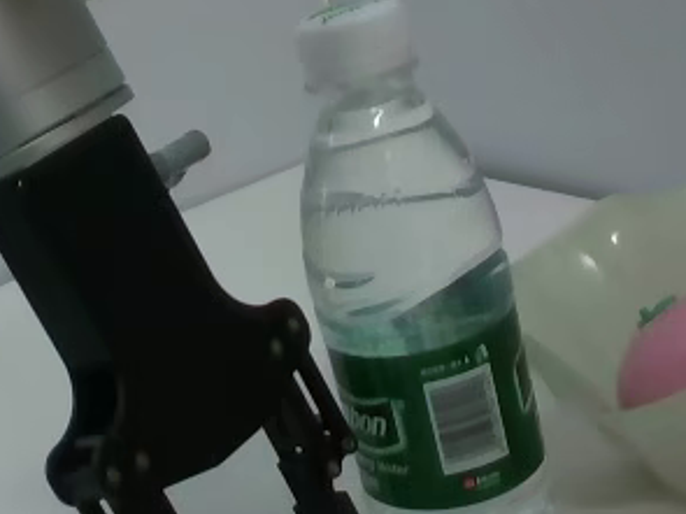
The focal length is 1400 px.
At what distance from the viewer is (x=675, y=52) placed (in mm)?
657

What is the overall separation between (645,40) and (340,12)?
12.34 inches

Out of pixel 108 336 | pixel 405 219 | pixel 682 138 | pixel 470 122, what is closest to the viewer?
pixel 108 336

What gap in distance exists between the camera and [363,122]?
398 millimetres

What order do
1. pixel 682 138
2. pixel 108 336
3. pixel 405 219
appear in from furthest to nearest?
pixel 682 138
pixel 405 219
pixel 108 336

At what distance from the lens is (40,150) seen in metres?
0.335

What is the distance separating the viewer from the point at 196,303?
36.4 centimetres

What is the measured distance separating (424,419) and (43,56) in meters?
0.155

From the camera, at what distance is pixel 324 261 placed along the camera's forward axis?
40.9 cm

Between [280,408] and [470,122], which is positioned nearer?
[280,408]

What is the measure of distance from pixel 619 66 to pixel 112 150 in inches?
15.78

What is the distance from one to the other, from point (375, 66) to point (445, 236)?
0.051 meters

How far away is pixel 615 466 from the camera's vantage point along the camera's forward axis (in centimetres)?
49.2

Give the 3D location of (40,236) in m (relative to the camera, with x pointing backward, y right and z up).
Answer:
(-0.337, -0.073, 0.005)

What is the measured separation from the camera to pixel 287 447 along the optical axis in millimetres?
410

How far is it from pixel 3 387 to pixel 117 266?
37.4 centimetres

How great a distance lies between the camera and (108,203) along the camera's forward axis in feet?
1.136

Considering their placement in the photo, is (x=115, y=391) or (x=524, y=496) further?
(x=524, y=496)

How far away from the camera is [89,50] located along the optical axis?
0.345 m

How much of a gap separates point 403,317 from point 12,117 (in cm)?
12.9

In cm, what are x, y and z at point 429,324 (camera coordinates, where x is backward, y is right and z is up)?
(-40.1, 2.4, -1.9)

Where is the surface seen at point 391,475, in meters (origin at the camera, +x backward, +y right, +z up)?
(-0.424, 0.015, -0.066)

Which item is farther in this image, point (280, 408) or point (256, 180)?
point (256, 180)
